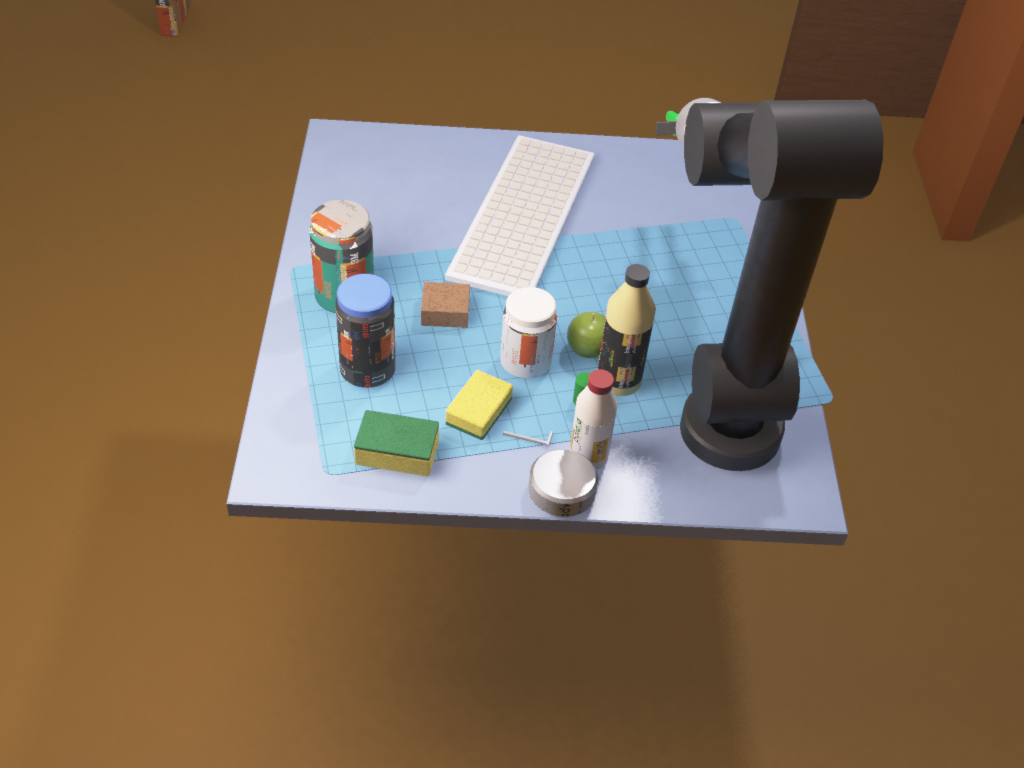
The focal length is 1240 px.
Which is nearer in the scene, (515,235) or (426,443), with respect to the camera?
(426,443)

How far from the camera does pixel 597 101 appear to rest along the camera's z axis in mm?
3418

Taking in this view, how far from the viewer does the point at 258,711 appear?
84.27 inches

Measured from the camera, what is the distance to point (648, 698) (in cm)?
219.9

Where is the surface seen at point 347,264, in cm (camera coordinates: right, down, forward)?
(-22.1, -16.1, 167.2)

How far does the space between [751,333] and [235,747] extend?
1190mm

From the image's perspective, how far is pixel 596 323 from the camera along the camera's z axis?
1.68 meters

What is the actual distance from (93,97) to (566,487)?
231.1cm

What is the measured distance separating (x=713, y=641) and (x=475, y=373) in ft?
2.97

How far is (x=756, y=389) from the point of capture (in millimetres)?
1516

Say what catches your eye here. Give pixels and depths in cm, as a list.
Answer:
- keyboard (521, 217): 188.4 cm
- can (563, 483): 152.3 cm

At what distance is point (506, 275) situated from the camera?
1.80m

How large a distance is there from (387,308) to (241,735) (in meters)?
0.93

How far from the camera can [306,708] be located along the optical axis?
214.9 centimetres

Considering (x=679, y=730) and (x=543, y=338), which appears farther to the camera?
(x=679, y=730)

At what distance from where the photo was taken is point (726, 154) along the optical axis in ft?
4.84

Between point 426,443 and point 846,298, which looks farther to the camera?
point 846,298

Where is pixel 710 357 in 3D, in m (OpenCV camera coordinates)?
(0.243, -0.032, 1.521)
